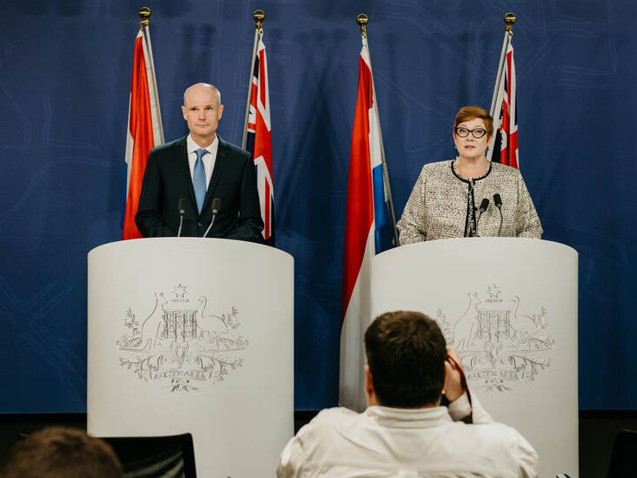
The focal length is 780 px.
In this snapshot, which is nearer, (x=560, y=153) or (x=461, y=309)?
(x=461, y=309)

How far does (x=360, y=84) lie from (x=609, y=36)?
173cm

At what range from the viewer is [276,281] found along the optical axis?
332 centimetres

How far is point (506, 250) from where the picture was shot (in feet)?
10.3

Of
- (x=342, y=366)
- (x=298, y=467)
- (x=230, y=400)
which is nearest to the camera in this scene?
(x=298, y=467)

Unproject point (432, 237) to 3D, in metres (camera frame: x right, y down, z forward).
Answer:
(0.56, -0.01, 3.81)

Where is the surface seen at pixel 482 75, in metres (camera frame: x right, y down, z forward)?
(1.09, -1.09, 5.16)

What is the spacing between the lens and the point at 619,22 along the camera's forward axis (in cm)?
514

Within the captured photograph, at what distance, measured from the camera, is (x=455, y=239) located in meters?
3.19

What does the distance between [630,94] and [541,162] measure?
2.43 ft

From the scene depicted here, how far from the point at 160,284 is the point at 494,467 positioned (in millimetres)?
1831

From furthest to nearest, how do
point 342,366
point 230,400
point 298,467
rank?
1. point 342,366
2. point 230,400
3. point 298,467

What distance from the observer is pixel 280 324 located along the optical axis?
3328mm

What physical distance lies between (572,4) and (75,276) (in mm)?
3721

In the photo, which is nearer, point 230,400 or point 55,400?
point 230,400

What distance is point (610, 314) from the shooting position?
494 centimetres

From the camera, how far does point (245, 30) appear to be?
17.1ft

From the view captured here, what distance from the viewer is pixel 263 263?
128 inches

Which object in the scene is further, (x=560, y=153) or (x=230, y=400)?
(x=560, y=153)

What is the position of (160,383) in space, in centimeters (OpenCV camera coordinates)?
(-61, 56, 302)

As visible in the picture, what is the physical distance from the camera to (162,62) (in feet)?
17.0

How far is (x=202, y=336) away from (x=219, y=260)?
31 centimetres

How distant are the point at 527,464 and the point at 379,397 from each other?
1.08 ft
